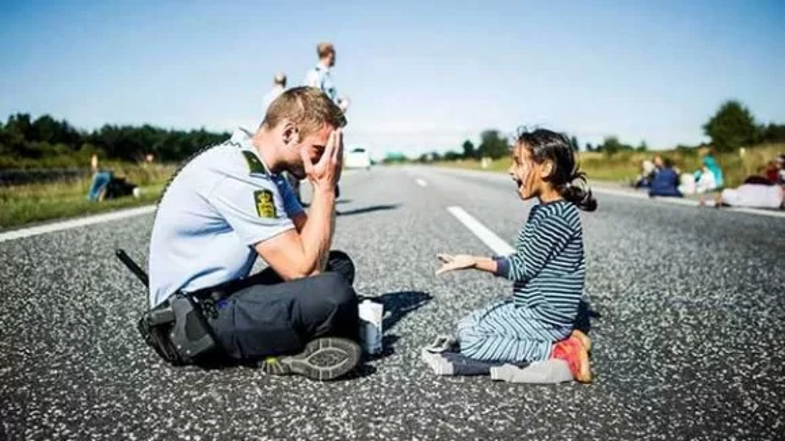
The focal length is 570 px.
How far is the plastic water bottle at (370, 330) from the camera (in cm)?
269.9
